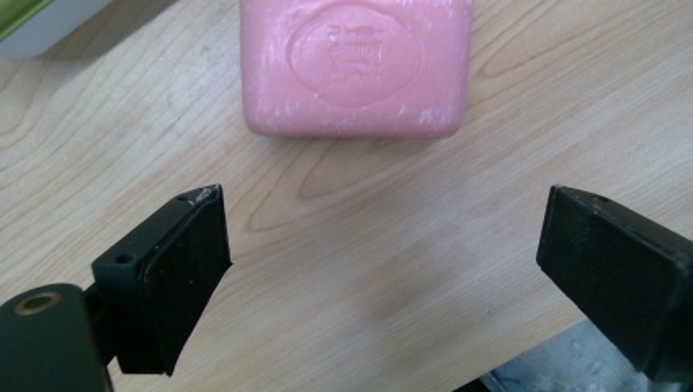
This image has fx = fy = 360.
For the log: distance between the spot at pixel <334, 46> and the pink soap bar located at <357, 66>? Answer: 0.010 m.
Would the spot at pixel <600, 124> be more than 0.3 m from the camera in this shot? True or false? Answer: False.
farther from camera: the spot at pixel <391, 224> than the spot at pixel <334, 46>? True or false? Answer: True.
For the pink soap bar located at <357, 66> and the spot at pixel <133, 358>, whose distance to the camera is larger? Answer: The pink soap bar located at <357, 66>.
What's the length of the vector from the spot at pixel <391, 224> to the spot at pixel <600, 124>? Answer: 0.097 m.
